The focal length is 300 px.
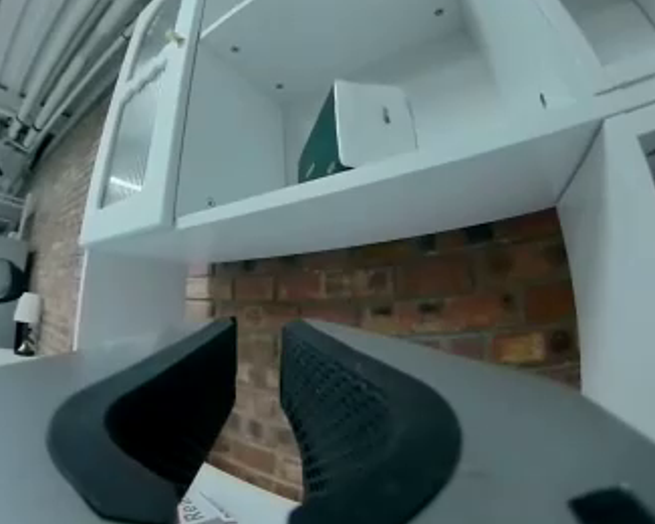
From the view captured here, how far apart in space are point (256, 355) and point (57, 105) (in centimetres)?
249.8

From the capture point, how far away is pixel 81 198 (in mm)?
1344

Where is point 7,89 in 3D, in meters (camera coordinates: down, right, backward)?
(-1.441, -3.107, -1.624)

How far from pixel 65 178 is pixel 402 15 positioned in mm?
2363

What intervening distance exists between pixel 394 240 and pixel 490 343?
8.44 inches

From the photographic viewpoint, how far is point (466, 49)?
15.77 inches

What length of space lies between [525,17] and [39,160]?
4189mm

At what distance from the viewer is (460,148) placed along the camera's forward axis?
194 millimetres

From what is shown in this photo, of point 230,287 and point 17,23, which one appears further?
point 17,23

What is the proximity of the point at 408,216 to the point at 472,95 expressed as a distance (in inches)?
9.62

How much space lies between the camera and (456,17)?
15.00 inches

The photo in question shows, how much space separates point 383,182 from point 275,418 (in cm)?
54.8

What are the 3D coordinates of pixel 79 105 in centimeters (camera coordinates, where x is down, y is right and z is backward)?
(-114.5, -199.3, -171.7)

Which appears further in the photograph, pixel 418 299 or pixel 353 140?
pixel 418 299

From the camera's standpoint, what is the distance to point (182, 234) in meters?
0.367

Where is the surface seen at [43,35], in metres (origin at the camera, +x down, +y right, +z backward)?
(-1.541, -2.098, -1.208)

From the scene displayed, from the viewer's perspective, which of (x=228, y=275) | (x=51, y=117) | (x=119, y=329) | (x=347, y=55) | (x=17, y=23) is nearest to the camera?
(x=347, y=55)

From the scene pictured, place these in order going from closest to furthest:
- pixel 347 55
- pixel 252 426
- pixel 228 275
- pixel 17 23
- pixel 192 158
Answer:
pixel 192 158 → pixel 347 55 → pixel 252 426 → pixel 228 275 → pixel 17 23

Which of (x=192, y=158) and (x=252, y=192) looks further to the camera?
(x=252, y=192)

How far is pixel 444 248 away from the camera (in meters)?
0.484

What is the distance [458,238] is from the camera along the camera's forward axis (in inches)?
18.73

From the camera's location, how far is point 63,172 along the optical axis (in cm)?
170.0

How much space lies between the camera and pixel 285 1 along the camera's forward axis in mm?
327
